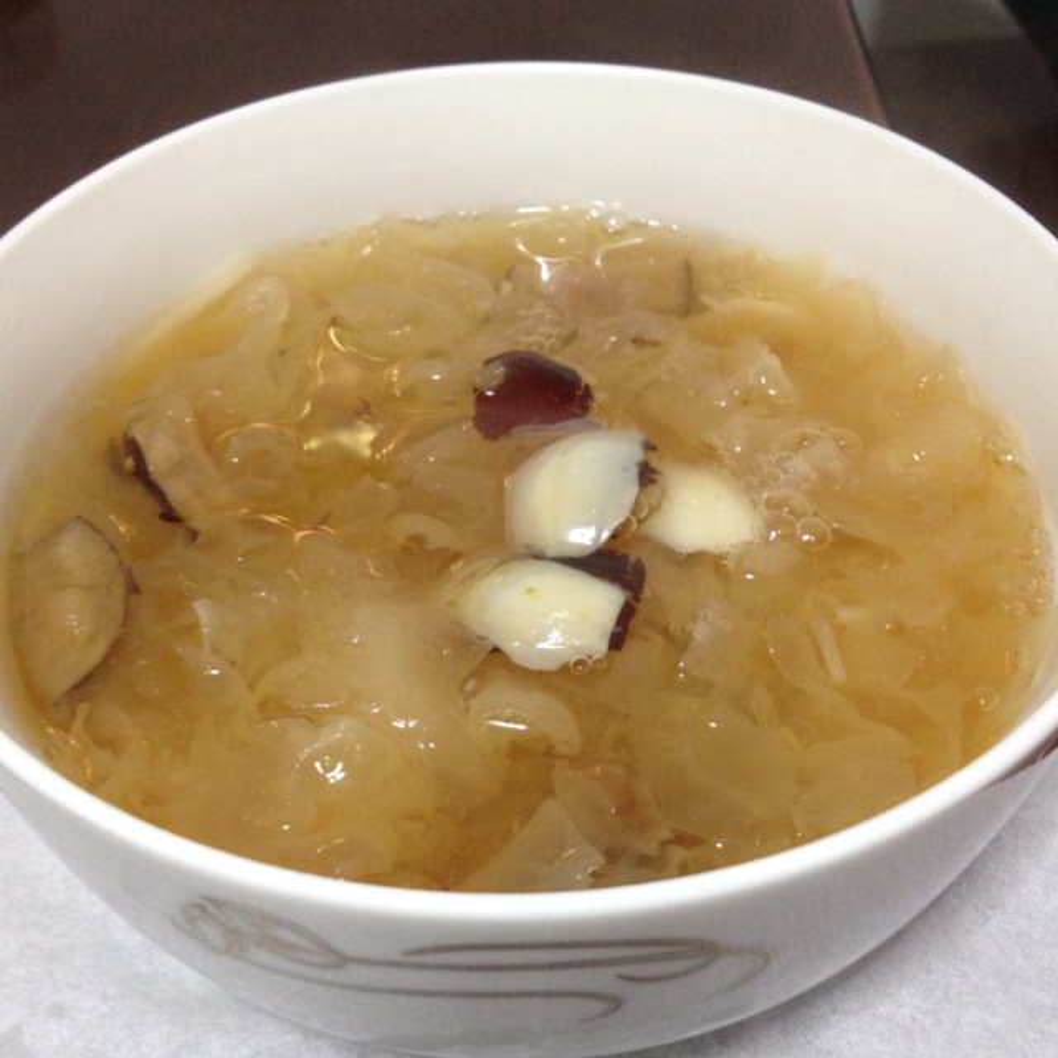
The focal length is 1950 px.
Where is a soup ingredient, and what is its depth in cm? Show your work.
Position in the image: (68, 605)
Edges: (52, 701), (83, 519)
Size in the image = √((83 - 52)² + (701 - 519)²) = 185 px
Actual size ≈ 2.1 cm
Distance from the camera = focal length × actual size / size in the image = 1950 × 2.1 / 185 = 22.1 cm
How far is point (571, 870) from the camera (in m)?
0.195
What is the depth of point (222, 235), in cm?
26.3
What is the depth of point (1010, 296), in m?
0.237
